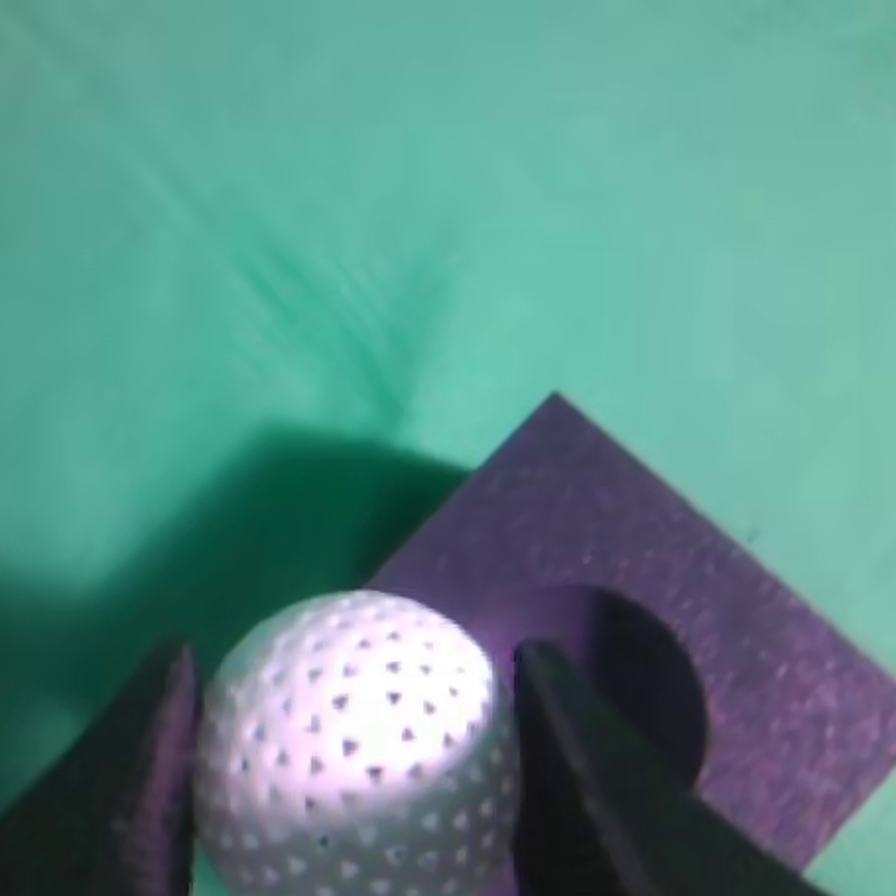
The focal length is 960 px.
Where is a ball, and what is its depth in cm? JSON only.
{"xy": [355, 765], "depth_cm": 9.6}
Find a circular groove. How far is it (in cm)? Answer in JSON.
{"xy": [640, 680], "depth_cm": 17.9}
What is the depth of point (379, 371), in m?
0.285
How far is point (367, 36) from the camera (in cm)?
32.5
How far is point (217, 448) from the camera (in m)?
0.285
